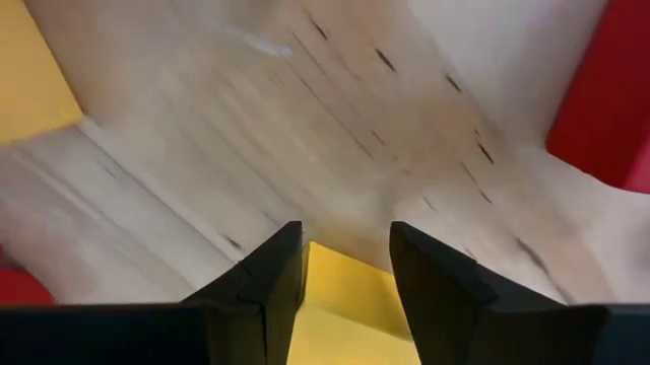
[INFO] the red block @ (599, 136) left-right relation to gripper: right
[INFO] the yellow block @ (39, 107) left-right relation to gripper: left
